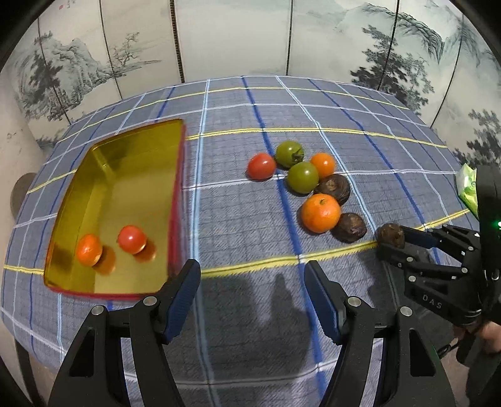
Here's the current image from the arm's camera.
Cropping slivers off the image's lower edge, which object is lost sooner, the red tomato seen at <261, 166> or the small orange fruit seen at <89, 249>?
the small orange fruit
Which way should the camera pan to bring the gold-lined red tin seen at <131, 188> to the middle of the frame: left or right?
left
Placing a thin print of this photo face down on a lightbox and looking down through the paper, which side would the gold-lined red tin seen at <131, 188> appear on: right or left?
right
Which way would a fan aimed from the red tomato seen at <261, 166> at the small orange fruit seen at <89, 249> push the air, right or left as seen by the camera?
left
